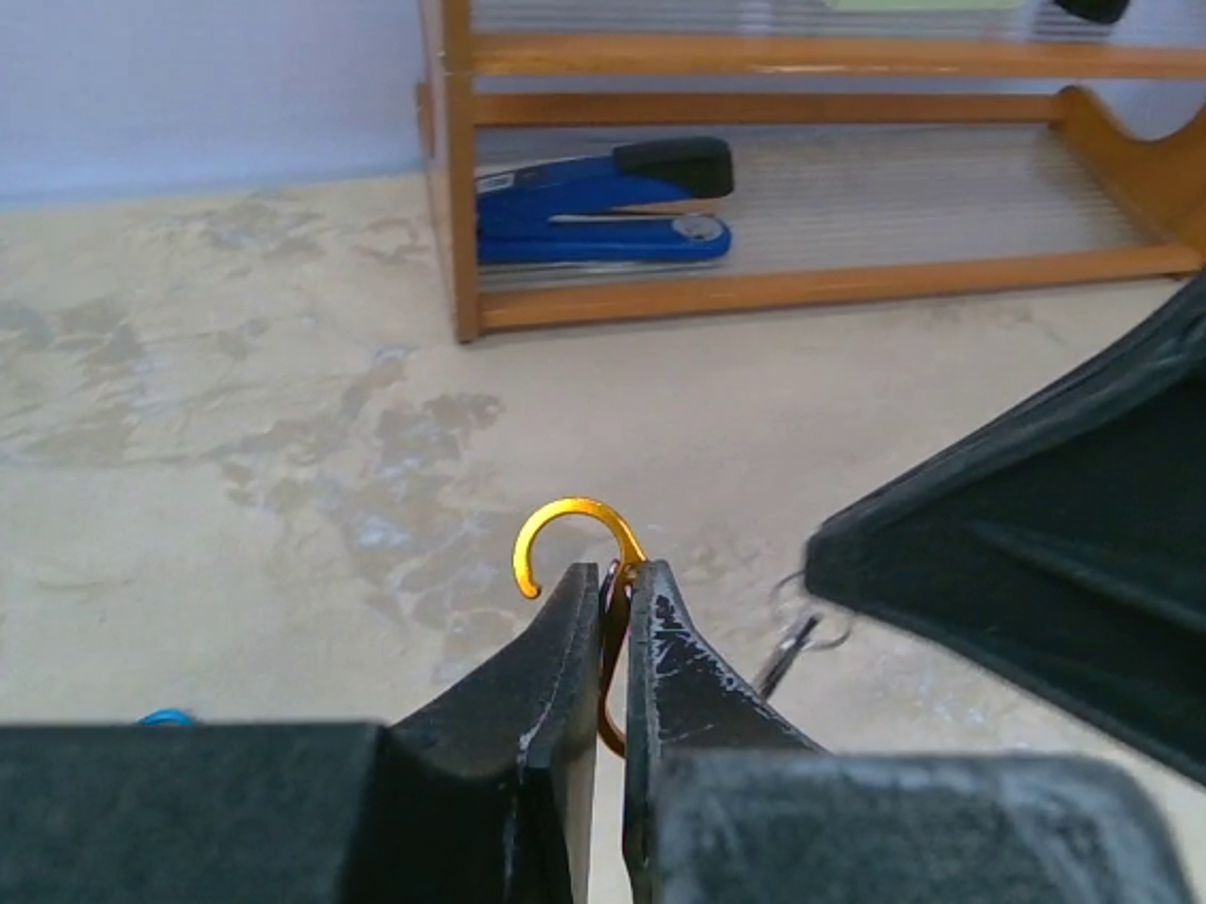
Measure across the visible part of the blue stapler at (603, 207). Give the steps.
True size ≈ 5.5 cm
Edges: (603, 156), (605, 260)
Apparent size = √((605 − 603)² + (260 − 156)²) = 104 px
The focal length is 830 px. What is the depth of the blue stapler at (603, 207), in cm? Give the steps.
Depth = focal length × true size ÷ apparent size = 830 × 5.5 ÷ 104 = 43.9 cm
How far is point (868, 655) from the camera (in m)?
0.359
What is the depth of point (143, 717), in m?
0.293
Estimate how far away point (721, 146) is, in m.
0.442
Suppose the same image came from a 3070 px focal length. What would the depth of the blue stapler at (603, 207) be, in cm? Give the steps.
Depth = focal length × true size ÷ apparent size = 3070 × 5.5 ÷ 104 = 162.4 cm
